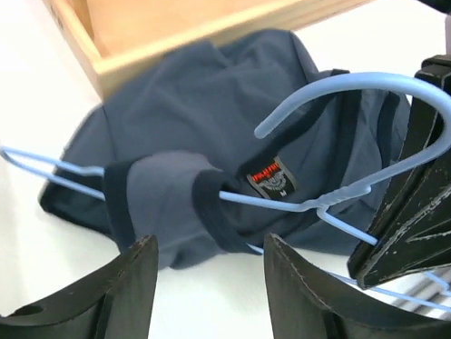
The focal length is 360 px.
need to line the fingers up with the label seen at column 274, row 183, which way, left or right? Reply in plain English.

From the hand's current position, the label seen at column 274, row 183 is to the right.

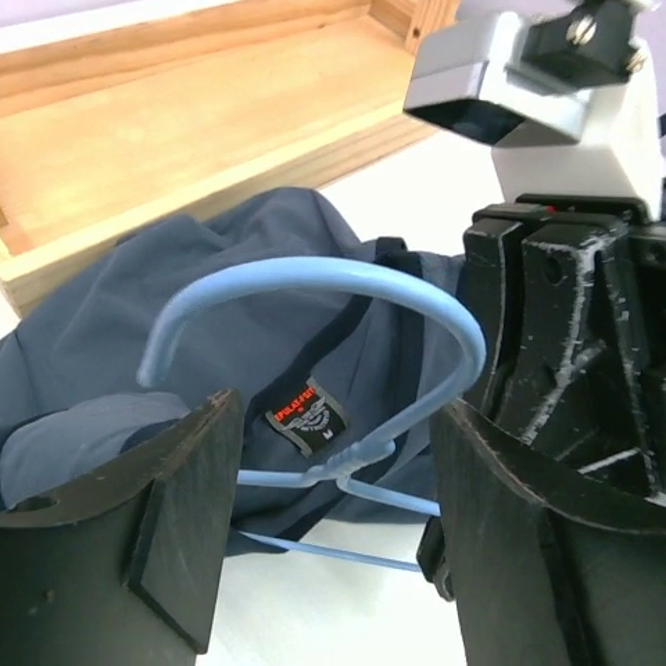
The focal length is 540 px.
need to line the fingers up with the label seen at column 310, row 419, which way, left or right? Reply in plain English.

From the hand's current position, the label seen at column 310, row 419 is to the left.

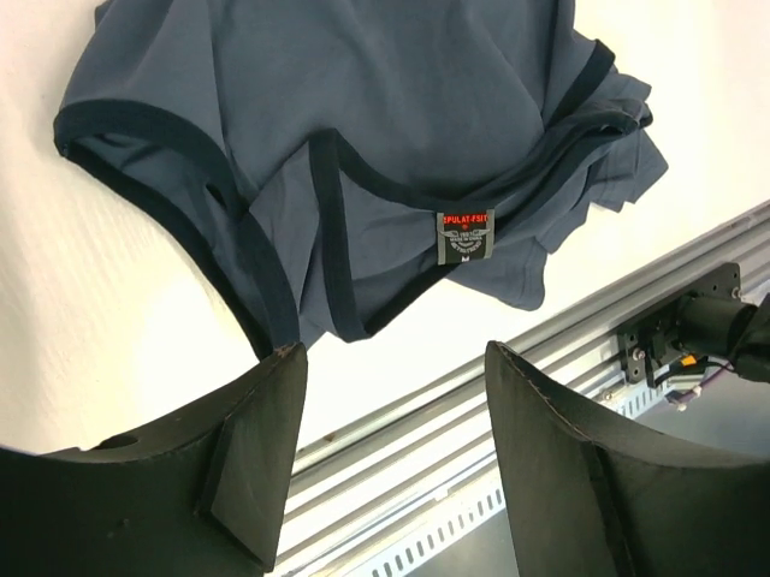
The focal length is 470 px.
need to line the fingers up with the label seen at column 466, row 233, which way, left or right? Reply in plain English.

From the hand's current position, the label seen at column 466, row 233 is to the right.

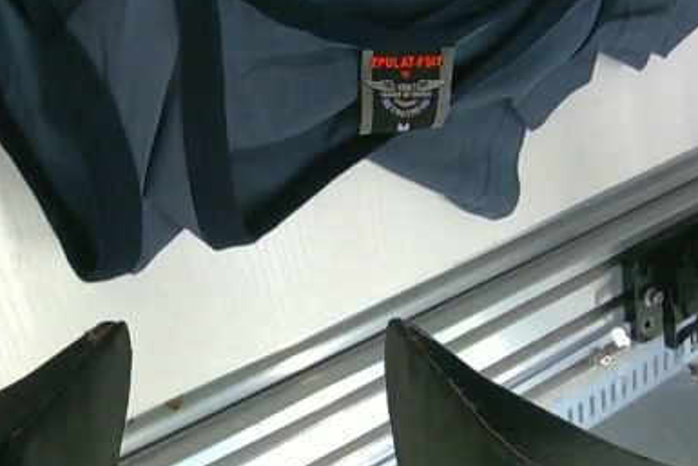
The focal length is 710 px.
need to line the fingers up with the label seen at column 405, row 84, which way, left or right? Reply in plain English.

From the hand's current position, the label seen at column 405, row 84 is to the right.

